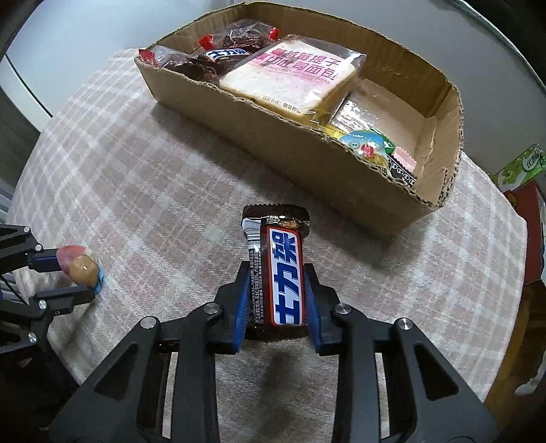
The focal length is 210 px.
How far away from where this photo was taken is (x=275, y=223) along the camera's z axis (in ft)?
0.393

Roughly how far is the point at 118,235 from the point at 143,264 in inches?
1.41

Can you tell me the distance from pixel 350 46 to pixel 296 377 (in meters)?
0.291

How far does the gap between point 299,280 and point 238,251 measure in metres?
0.045

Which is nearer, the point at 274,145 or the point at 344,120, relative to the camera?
the point at 274,145

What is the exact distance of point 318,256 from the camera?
129 millimetres

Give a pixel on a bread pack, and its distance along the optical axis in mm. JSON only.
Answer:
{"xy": [293, 75], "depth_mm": 131}

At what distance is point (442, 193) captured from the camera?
0.074 meters

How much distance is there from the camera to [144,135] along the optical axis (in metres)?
0.162

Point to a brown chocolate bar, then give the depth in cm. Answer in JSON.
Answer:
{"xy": [281, 269], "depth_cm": 10.6}

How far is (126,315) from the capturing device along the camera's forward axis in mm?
111

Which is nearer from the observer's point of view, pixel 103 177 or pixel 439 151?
pixel 439 151

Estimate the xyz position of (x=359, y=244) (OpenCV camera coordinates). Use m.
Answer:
(0.057, 0.019, 0.131)

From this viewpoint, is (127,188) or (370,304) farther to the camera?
(127,188)

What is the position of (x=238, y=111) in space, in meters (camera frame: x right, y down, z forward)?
(-0.019, -0.055, 0.101)

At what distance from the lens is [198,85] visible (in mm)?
97

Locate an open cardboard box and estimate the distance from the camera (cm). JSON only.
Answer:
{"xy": [307, 143], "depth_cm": 9.0}

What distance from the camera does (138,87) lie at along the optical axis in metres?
0.191

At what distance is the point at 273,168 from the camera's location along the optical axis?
5.74 inches

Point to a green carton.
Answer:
(522, 167)

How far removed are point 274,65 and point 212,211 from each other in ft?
0.402
